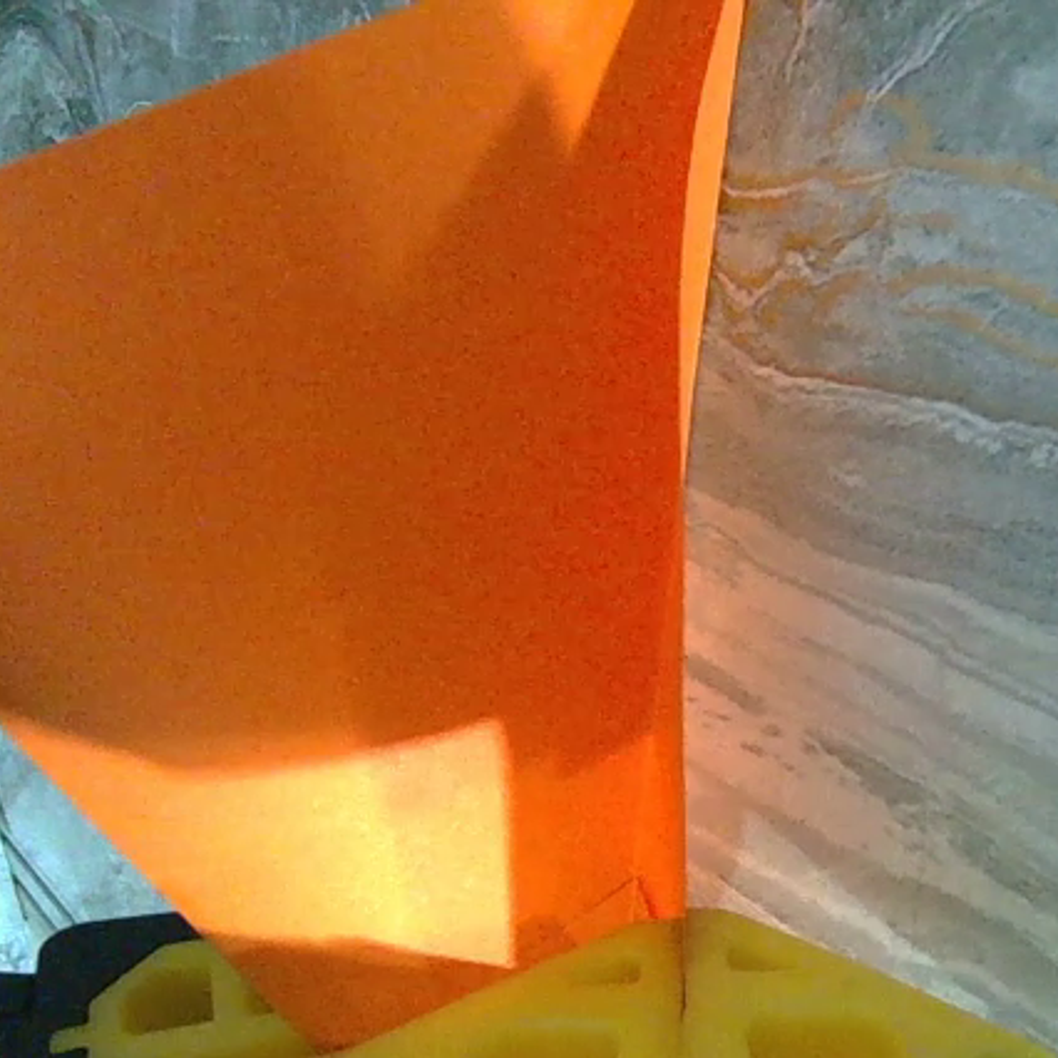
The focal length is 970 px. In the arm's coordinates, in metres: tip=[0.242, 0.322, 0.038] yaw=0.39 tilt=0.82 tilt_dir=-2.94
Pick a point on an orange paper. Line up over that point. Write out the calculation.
Orange paper: at (428, 768)
Going straight down, the gripper lands at: (818, 875)
Gap right in the picture ≈ -0.022 m
Gap up in the picture ≈ 0.019 m
Picture right, in the arm's axes = (cos(yaw), sin(yaw)) = (cos(0.39), sin(0.39)) = (0.925, 0.380)
Picture up, in the arm's axes = (-sin(yaw), cos(yaw)) = (-0.380, 0.925)
Move = gap right · picture right + gap up · picture up = -0.022 · (0.925, 0.380) + 0.019 · (-0.380, 0.925) = (-0.028, 0.009) m
New position = tip + move = (0.242, 0.322) + (-0.028, 0.009) = (0.214, 0.331) m
Length of the move = √((-0.028)² + 0.009²) = 0.029 m
Already lined up (within 0.02 m)? 0.029 ≥ 0.02, so no
